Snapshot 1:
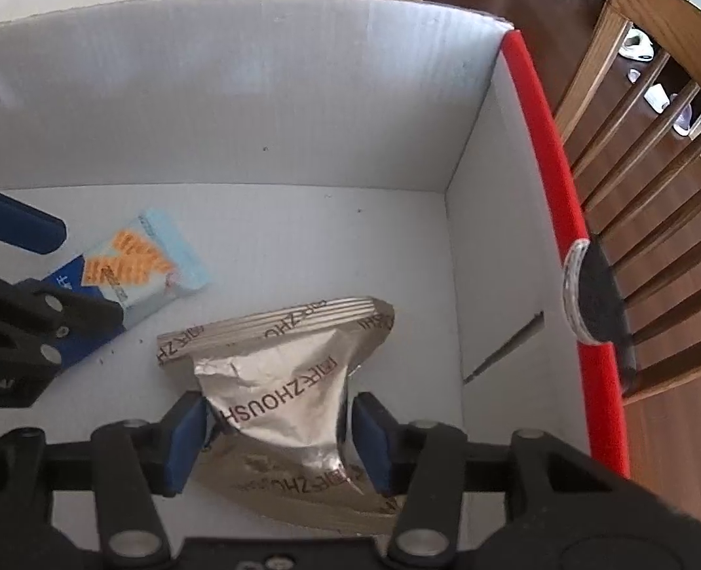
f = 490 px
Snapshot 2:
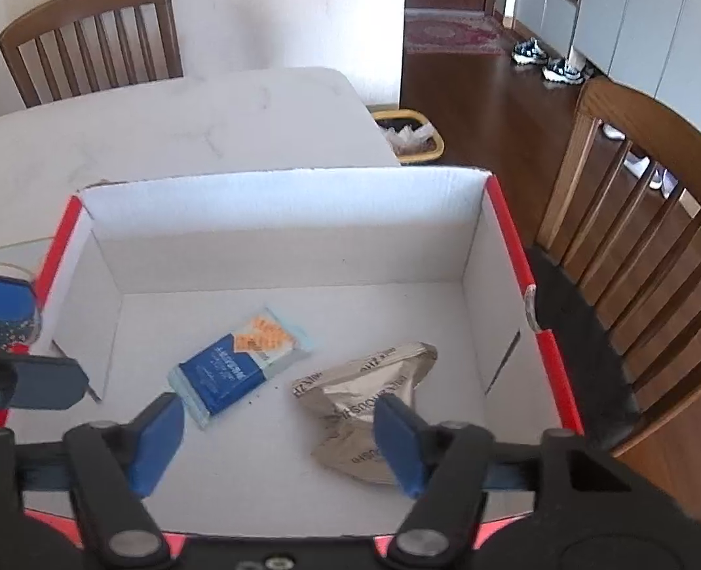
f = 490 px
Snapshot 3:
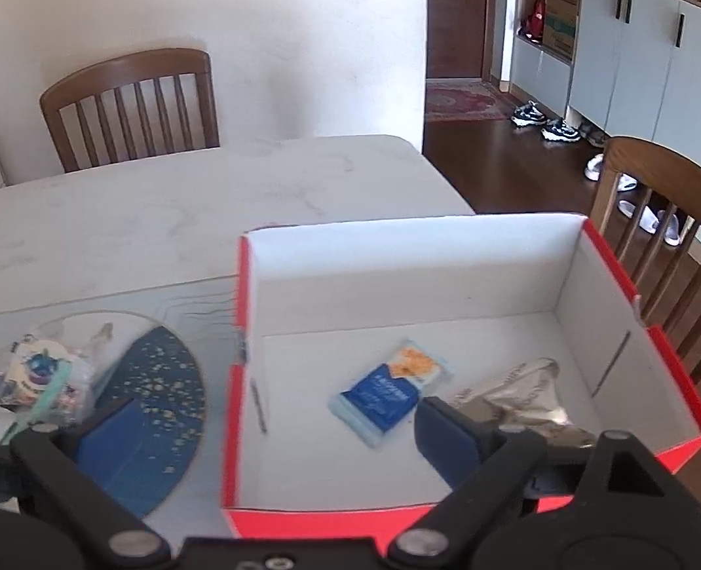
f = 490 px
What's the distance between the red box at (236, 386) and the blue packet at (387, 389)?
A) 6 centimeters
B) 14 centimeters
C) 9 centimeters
B
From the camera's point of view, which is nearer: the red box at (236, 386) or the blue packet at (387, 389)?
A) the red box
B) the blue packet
A
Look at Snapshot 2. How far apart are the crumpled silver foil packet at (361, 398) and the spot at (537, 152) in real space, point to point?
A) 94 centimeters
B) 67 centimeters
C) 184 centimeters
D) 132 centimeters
C
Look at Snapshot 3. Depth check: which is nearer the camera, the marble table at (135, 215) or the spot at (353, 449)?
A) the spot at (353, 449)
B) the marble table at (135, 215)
A
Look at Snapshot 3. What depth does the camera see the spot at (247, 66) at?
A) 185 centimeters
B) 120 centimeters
B
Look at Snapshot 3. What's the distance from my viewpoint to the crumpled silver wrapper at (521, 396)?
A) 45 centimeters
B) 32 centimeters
B
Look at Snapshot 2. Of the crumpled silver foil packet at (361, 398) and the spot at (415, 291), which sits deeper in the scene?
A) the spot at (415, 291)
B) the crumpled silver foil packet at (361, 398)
A
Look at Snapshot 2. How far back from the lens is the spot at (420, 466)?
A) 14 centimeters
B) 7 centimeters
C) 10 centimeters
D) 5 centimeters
C
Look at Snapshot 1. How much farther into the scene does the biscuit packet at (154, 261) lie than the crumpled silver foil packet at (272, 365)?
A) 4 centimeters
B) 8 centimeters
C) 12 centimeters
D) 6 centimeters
D
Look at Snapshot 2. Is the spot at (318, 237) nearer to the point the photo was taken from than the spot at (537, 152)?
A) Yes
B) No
A
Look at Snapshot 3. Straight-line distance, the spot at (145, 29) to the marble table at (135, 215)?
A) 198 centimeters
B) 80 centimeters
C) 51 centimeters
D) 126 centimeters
B
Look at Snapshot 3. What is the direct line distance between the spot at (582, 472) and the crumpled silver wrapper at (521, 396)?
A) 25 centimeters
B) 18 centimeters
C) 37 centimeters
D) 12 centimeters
A
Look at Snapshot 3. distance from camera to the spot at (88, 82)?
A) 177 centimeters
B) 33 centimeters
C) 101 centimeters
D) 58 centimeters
C
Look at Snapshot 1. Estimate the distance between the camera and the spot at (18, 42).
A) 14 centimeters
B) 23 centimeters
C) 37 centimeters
A
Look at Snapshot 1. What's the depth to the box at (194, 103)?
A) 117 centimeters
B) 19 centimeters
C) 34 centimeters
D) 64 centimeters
B
